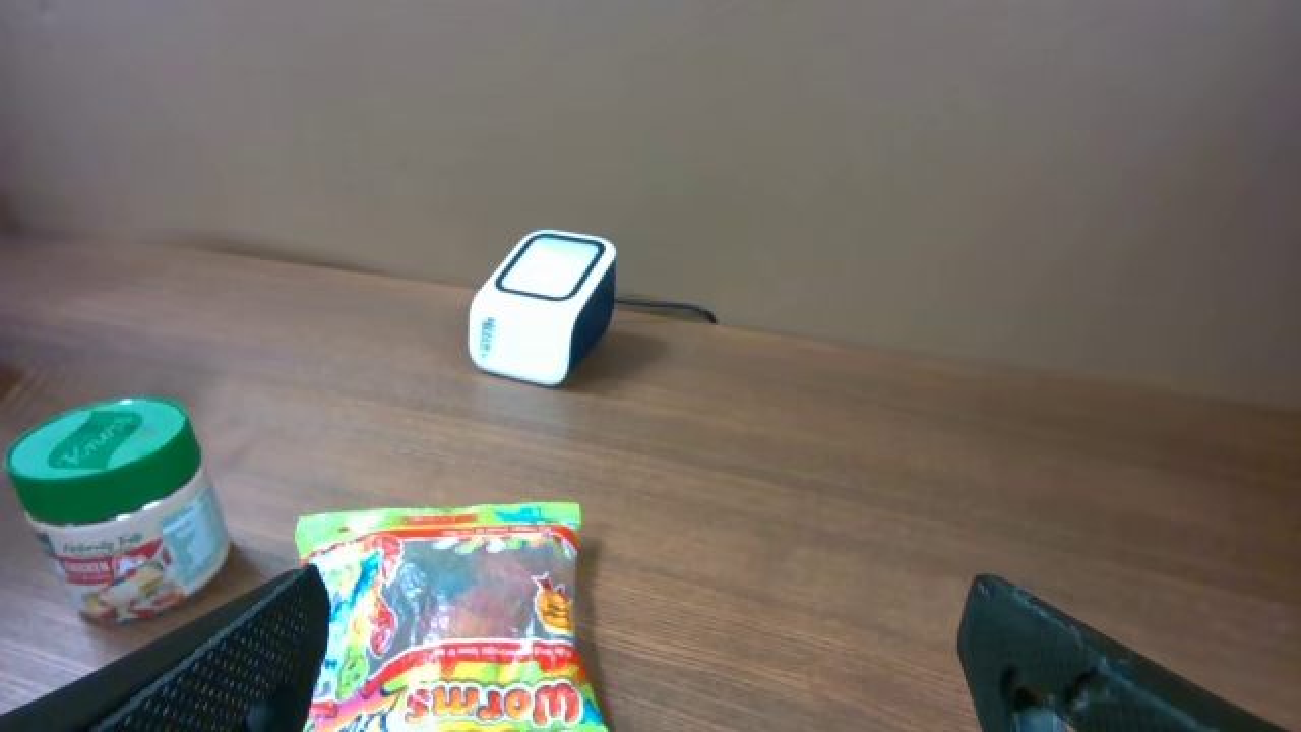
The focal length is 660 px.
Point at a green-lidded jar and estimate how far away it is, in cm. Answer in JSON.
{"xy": [106, 466], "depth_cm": 27.0}
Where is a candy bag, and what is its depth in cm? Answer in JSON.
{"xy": [450, 578], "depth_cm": 28.7}
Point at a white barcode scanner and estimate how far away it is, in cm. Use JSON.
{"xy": [543, 301], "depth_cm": 50.4}
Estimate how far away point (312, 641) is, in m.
0.091
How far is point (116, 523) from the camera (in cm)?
27.6
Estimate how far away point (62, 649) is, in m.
0.287
